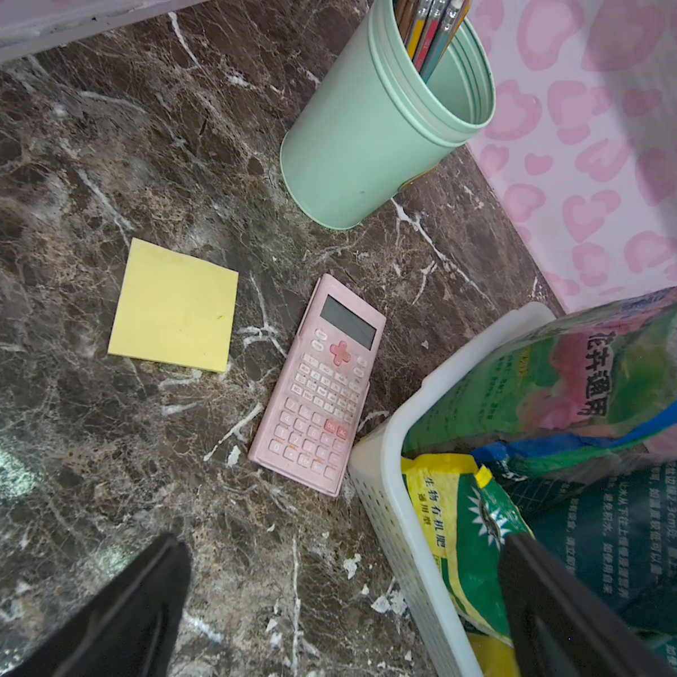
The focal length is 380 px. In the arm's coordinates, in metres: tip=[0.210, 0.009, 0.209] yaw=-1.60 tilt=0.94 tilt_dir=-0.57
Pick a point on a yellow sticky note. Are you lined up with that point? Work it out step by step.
Yellow sticky note: at (177, 294)
Spot straight below the gripper: (169, 495)
Error right in the picture ≈ -0.013 m (measured in the arm's xy plane; from this camera angle, the point appears right of the landing spot)
Error up in the picture ≈ 0.127 m
Picture right, in the arm's axes = (cos(yaw), sin(yaw)) = (cos(-1.60), sin(-1.60)) = (-0.029, -1.000)
Picture up, in the arm's axes = (-sin(yaw), cos(yaw)) = (1.000, -0.029)
Move = error right · picture right + error up · picture up = -0.013 · (-0.029, -1.000) + 0.127 · (1.000, -0.029) = (0.127, 0.009) m
Goal = tip + move = (0.210, 0.009) + (0.127, 0.009) = (0.337, 0.018) m
Distance to move = √(0.127² + 0.009²) = 0.127 m
Lined up (within 0.02 m)? 0.127 ≥ 0.02, so no
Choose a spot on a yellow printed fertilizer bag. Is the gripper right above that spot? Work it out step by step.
Yellow printed fertilizer bag: at (467, 513)
Spot straight below the gripper: (169, 495)
Error right in the picture ≈ 0.144 m
Error up in the picture ≈ -0.009 m
Picture right, in the arm's axes = (cos(yaw), sin(yaw)) = (cos(-1.60), sin(-1.60)) = (-0.029, -1.000)
Picture up, in the arm's axes = (-sin(yaw), cos(yaw)) = (1.000, -0.029)
Move = error right · picture right + error up · picture up = 0.144 · (-0.029, -1.000) + (-0.009) · (1.000, -0.029) = (-0.013, -0.144) m
Goal = tip + move = (0.210, 0.009) + (-0.013, -0.144) = (0.197, -0.135) m
Distance to move = √((-0.013)² + (-0.144)²) = 0.145 m
Lined up (within 0.02 m)? 0.145 ≥ 0.02, so no
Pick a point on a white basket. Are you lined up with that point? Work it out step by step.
White basket: at (448, 645)
Spot straight below the gripper: (169, 495)
Error right in the picture ≈ 0.146 m
Error up in the picture ≈ -0.080 m
Picture right, in the arm's axes = (cos(yaw), sin(yaw)) = (cos(-1.60), sin(-1.60)) = (-0.029, -1.000)
Picture up, in the arm's axes = (-sin(yaw), cos(yaw)) = (1.000, -0.029)
Move = error right · picture right + error up · picture up = 0.146 · (-0.029, -1.000) + (-0.080) · (1.000, -0.029) = (-0.084, -0.144) m
Goal = tip + move = (0.210, 0.009) + (-0.084, -0.144) = (0.126, -0.135) m
Distance to move = √((-0.084)² + (-0.144)²) = 0.167 m
Lined up (within 0.02 m)? 0.167 ≥ 0.02, so no
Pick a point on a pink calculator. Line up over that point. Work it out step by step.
Pink calculator: at (302, 445)
Spot straight below the gripper: (169, 495)
Error right in the picture ≈ 0.088 m
Error up in the picture ≈ 0.031 m
Picture right, in the arm's axes = (cos(yaw), sin(yaw)) = (cos(-1.60), sin(-1.60)) = (-0.029, -1.000)
Picture up, in the arm's axes = (-sin(yaw), cos(yaw)) = (1.000, -0.029)
Move = error right · picture right + error up · picture up = 0.088 · (-0.029, -1.000) + 0.031 · (1.000, -0.029) = (0.028, -0.089) m
Goal = tip + move = (0.210, 0.009) + (0.028, -0.089) = (0.238, -0.080) m
Distance to move = √(0.028² + (-0.089)²) = 0.093 m
Lined up before the move (within 0.02 m)? 0.093 ≥ 0.02, so no
